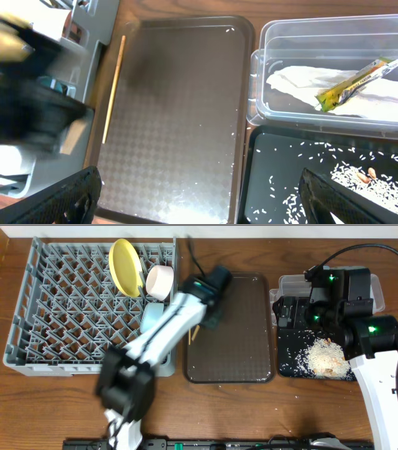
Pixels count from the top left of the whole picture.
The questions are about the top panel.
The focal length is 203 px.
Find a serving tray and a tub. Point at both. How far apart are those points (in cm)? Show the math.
Serving tray: at (181, 100), depth ~ 39.2 cm
Tub: at (311, 117), depth ~ 26.4 cm
Gap in the image plane ~ 18.3 cm
Depth gap = 39.2 - 26.4 = 12.8 cm
Distance = sqrt(gap in the image plane**2 + depth gap**2) = sqrt(18.3**2 + 12.8**2) = 22.3 cm
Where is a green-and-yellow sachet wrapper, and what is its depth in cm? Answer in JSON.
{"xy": [354, 84], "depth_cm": 27.8}
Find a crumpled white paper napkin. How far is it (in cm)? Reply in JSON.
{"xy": [301, 81], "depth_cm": 32.2}
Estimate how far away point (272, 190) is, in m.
0.324
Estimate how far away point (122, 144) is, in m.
0.405
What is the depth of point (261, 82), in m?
0.274
